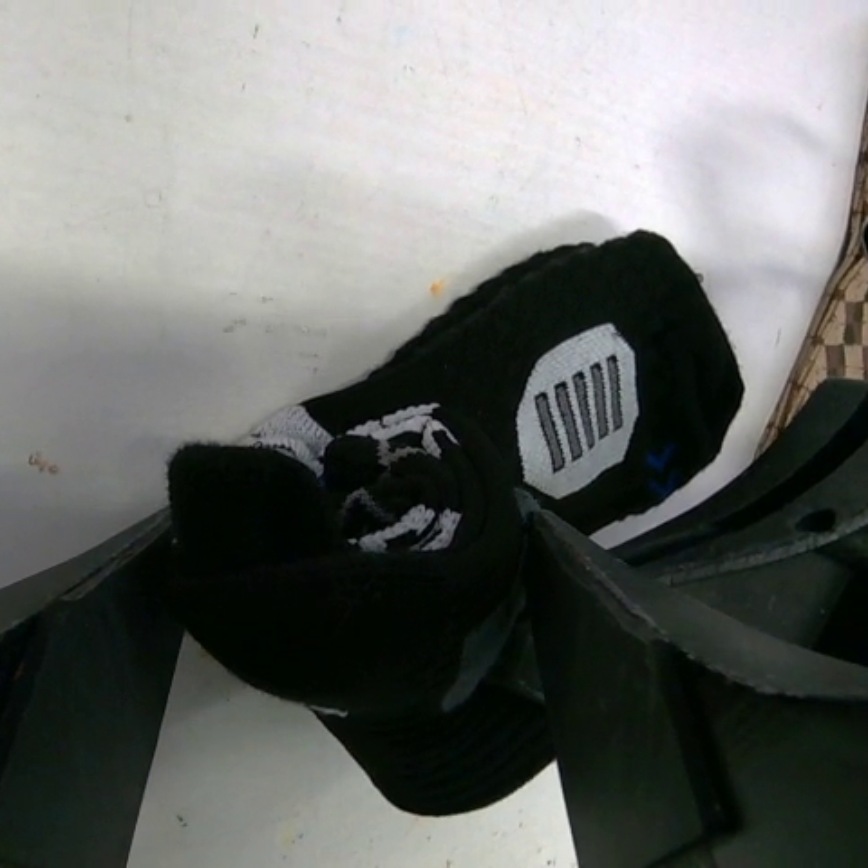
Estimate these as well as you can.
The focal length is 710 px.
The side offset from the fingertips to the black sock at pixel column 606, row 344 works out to 7 cm to the right.
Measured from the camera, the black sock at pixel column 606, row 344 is 21 cm away.
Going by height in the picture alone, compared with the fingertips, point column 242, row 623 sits lower.
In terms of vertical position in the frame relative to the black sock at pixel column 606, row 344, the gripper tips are further down.
